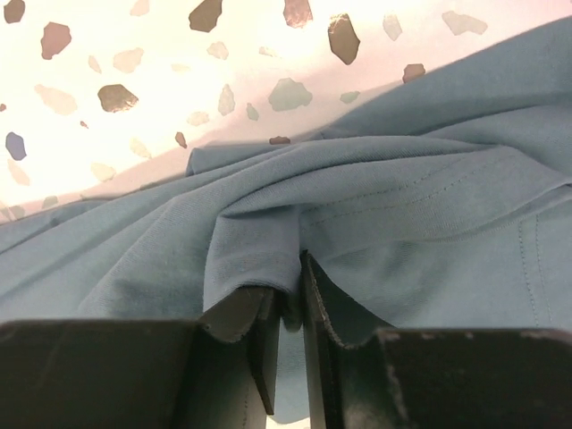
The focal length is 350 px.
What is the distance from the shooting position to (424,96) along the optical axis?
0.505ft

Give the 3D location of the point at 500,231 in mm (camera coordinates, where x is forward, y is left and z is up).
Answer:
(160, -95, -5)

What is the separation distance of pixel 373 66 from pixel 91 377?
15.7 centimetres

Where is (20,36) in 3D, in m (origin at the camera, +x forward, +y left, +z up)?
(0.167, 0.131, 0.088)

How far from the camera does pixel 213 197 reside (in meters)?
0.151

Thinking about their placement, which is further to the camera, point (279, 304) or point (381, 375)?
point (279, 304)

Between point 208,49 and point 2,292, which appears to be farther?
point 2,292

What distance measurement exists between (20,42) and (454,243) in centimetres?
22.9

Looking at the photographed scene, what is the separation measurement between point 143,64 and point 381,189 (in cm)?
12.5

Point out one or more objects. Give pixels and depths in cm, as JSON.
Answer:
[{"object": "cloth", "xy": [269, 232], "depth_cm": 14.2}]

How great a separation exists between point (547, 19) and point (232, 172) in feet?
0.476

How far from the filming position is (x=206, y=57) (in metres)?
0.161

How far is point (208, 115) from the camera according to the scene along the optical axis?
172mm

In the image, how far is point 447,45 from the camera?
0.481 feet

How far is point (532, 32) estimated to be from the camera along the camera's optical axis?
0.462 ft

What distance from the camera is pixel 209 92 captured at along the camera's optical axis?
16.7cm

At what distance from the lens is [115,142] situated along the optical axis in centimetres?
18.4

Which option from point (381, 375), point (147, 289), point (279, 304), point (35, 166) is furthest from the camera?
point (35, 166)
